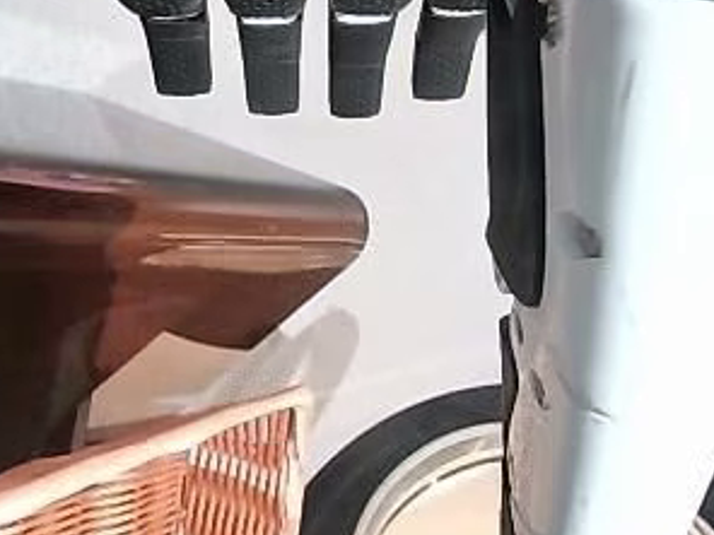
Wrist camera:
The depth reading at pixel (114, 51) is 79 centimetres.
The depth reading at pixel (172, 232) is 41 centimetres.
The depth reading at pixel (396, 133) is 116 centimetres.
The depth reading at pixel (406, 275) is 122 centimetres.
